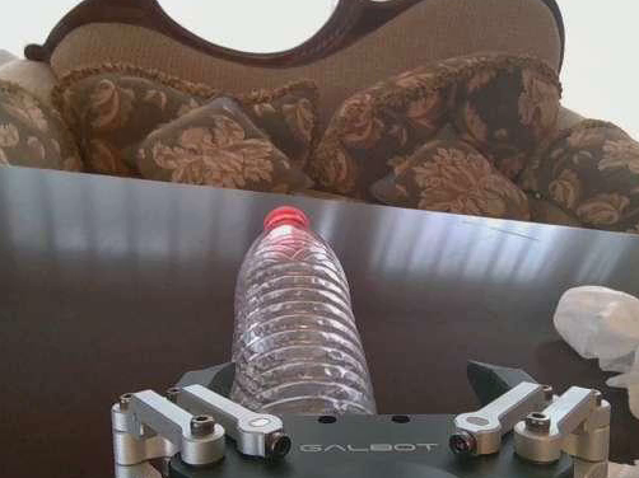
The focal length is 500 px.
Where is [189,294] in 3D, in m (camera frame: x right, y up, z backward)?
(-0.082, -0.035, -0.317)

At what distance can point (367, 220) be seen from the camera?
47.6 centimetres

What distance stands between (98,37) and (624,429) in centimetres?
156.9

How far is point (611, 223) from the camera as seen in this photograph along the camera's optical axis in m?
1.189

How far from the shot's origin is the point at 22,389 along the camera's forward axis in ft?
0.730

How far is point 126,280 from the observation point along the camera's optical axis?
0.312 m

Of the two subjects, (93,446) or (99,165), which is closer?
(93,446)

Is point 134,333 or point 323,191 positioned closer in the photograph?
point 134,333

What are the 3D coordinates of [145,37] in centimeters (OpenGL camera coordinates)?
(-50.3, 58.4, -147.3)

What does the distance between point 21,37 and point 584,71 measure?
244.9cm

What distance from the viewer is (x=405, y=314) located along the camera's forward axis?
1.172 feet

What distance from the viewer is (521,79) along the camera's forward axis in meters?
1.443

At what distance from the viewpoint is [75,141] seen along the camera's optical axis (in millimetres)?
1317

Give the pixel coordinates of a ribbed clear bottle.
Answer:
(295,328)

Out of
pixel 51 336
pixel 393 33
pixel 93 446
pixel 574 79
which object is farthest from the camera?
pixel 574 79

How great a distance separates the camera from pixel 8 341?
247 mm

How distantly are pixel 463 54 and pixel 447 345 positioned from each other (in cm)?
142.2

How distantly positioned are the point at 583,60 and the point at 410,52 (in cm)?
127.0
